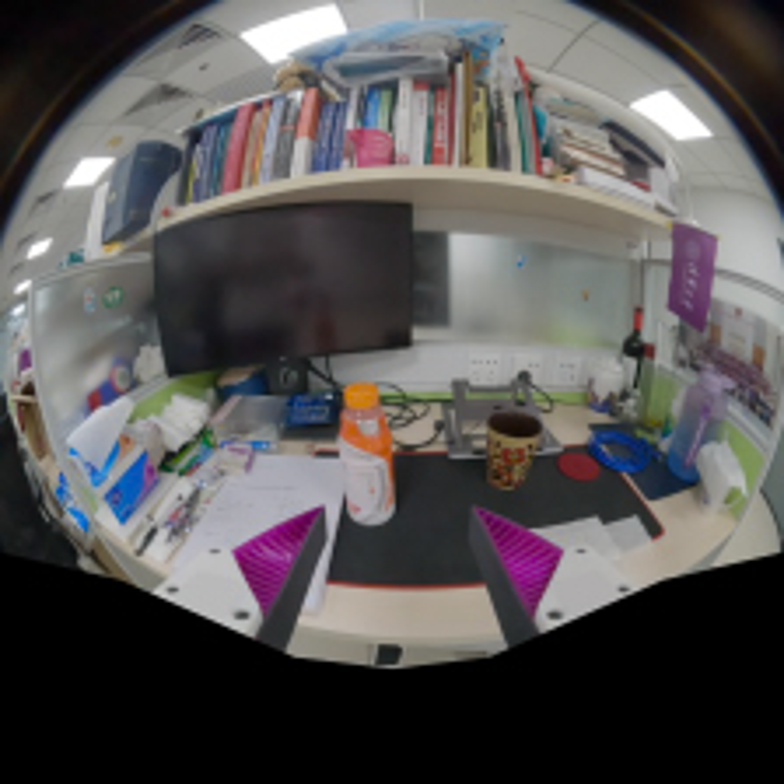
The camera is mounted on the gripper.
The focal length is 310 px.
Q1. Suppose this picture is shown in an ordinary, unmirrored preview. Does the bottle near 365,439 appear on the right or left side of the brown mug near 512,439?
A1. left

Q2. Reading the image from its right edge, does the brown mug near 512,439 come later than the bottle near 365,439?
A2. no

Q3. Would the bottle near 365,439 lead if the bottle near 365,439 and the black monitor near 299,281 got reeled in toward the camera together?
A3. yes

